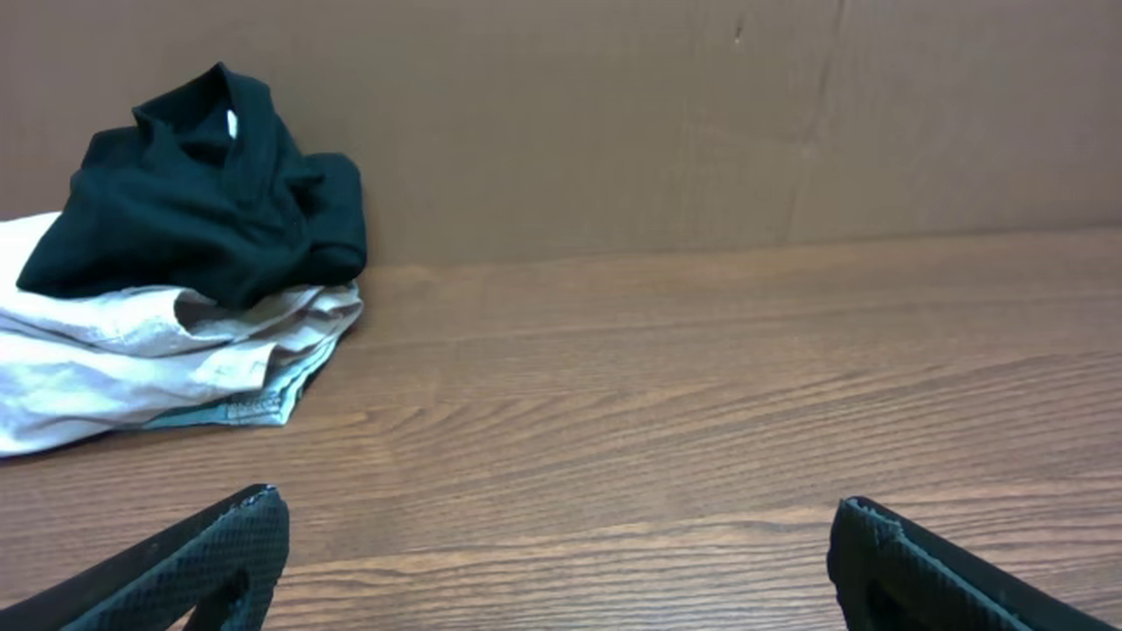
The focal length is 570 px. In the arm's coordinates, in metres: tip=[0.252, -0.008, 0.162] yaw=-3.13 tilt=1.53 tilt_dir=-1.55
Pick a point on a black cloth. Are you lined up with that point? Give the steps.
Black cloth: pixel (204, 211)
Spot straight below the gripper: below the picture
Error right in the picture ≈ -0.229 m
Error up in the picture ≈ 0.279 m
Picture right, in the arm's axes = (cos(yaw), sin(yaw)) = (cos(-3.13), sin(-3.13)) = (-1.000, -0.012)
Picture up, in the arm's axes = (-sin(yaw), cos(yaw)) = (0.012, -1.000)
Move = error right * picture right + error up * picture up = -0.229 * (-1.000, -0.012) + 0.279 * (0.012, -1.000) = (0.232, -0.276) m
Goal = tip + move = (0.252, -0.008) + (0.232, -0.276) = (0.484, -0.284) m
Distance to move = sqrt(0.232^2 + (-0.276)^2) = 0.361 m
Lined up (within 0.02 m)? 0.361 >= 0.02, so no
